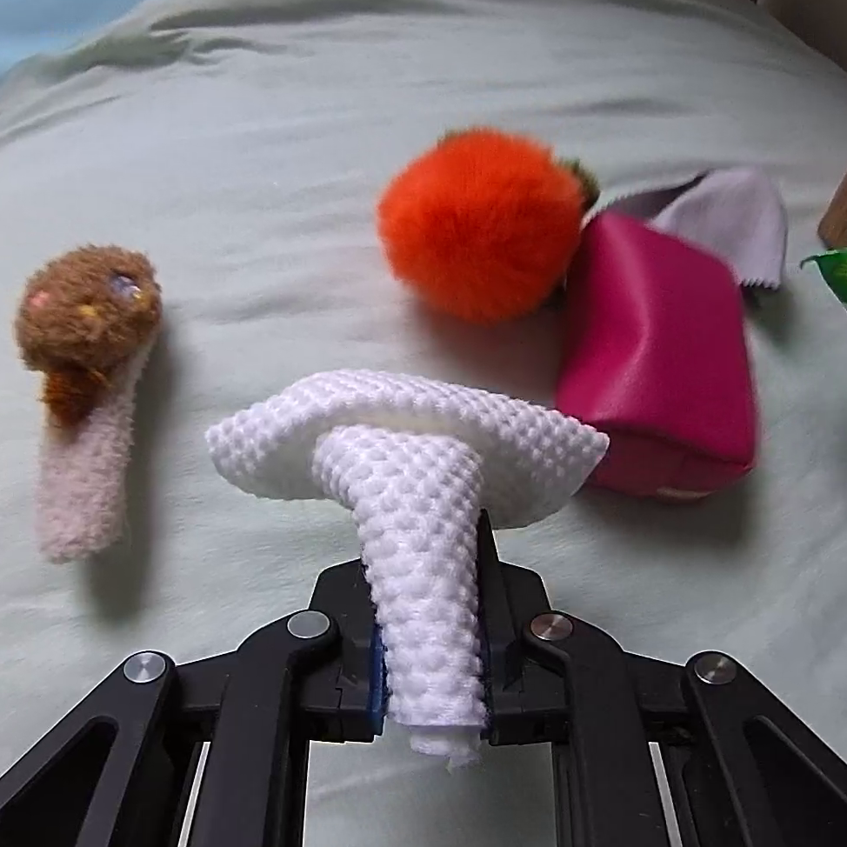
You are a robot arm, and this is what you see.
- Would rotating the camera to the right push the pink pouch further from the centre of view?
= no
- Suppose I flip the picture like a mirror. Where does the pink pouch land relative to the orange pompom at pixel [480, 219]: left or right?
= left
